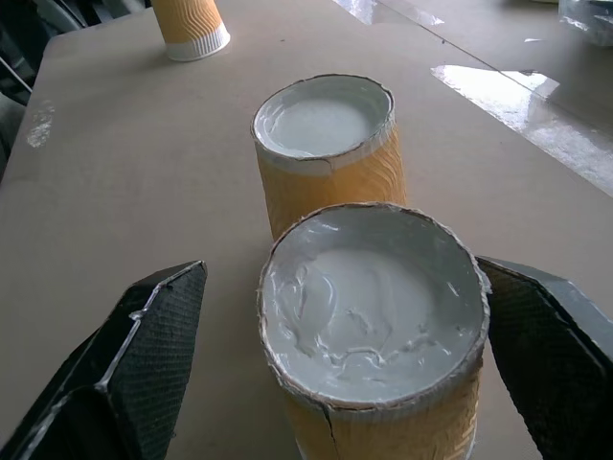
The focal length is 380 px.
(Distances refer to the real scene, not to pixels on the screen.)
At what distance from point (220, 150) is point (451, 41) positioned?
0.210 metres

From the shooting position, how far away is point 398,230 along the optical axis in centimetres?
9.5

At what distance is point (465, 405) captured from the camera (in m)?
0.082

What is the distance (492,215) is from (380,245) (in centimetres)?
11.4

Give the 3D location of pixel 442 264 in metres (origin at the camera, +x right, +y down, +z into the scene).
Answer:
(0.033, 0.008, 0.087)

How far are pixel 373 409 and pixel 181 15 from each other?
408mm

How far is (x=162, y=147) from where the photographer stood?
29.6 cm

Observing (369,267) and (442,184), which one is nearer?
(369,267)

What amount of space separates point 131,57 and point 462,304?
48.1 cm

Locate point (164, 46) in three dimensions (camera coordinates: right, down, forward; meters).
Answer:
(-0.161, -0.214, 0.443)

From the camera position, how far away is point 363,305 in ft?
0.281

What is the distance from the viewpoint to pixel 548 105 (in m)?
0.230

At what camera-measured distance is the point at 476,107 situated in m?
0.242

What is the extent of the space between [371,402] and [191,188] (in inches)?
8.24

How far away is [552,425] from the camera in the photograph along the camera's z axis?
6.7 centimetres

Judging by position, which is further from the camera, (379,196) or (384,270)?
(379,196)

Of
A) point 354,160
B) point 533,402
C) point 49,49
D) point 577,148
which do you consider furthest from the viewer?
point 49,49

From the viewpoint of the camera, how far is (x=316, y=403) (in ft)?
0.240

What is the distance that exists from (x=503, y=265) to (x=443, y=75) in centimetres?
24.0

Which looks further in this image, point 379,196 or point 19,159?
point 19,159

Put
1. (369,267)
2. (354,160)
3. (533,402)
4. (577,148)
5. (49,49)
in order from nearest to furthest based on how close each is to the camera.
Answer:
(533,402) < (369,267) < (354,160) < (577,148) < (49,49)

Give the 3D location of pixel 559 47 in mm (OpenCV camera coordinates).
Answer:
(185, -129, 268)

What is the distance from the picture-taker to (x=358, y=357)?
7.9 cm
